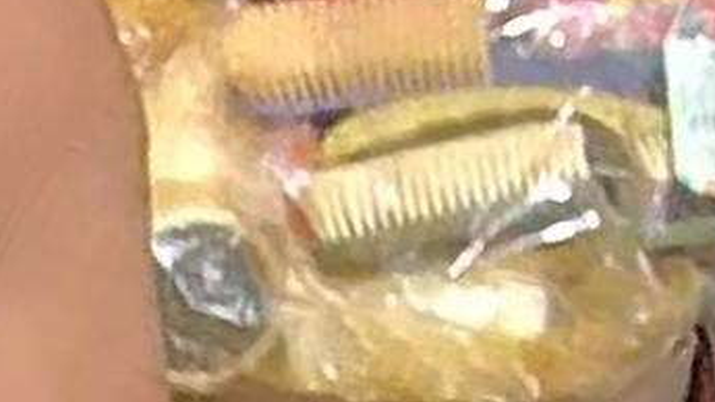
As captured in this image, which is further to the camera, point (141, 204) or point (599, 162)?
point (599, 162)

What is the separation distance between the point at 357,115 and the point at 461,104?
0.128 feet

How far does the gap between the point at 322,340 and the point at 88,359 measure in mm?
138

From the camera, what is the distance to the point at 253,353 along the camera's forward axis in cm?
53.0

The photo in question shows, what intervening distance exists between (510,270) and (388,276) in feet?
0.15

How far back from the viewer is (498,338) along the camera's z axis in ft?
1.71

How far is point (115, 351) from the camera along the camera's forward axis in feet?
1.33

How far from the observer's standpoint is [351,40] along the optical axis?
568mm

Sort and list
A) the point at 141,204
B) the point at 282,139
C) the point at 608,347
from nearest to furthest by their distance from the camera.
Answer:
the point at 141,204, the point at 608,347, the point at 282,139

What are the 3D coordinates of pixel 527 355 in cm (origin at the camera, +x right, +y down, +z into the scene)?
(6.0, 5.4, 51.8)

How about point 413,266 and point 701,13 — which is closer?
point 413,266

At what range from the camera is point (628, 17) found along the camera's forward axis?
62.2 centimetres

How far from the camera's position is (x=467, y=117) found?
1.825 feet

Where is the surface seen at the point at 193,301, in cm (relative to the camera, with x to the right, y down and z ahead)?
(-5.6, 3.4, 51.5)

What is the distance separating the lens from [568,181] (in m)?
0.53

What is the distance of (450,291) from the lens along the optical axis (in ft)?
1.73

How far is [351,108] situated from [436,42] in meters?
0.04

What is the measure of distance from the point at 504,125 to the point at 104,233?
20.6 cm

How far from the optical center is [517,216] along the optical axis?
532 millimetres

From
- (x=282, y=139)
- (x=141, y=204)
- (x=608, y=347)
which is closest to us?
(x=141, y=204)

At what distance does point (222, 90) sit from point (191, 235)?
0.08 m

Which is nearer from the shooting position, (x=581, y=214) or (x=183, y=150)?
(x=581, y=214)

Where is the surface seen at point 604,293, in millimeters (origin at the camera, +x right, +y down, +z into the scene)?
(88, 33, 526)
